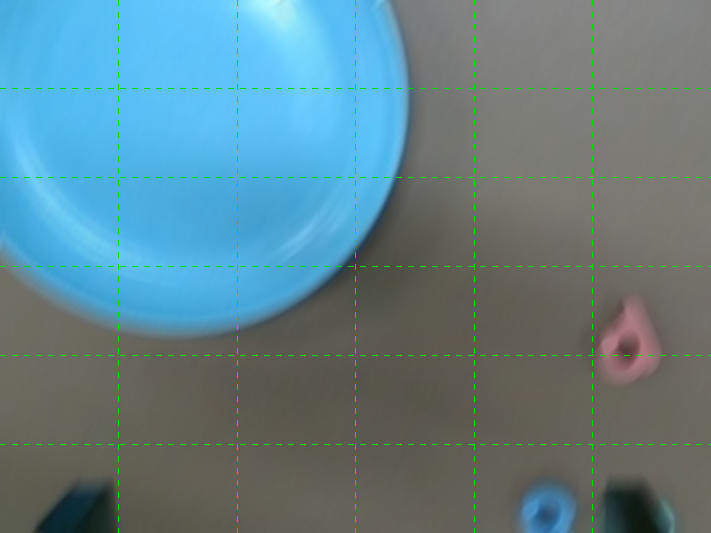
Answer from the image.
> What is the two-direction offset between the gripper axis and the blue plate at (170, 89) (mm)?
96 millimeters left and 87 millimeters up
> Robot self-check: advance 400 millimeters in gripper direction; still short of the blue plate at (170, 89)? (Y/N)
N
